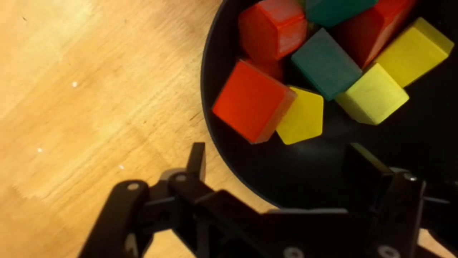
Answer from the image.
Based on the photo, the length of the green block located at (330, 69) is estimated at 4.0 cm.
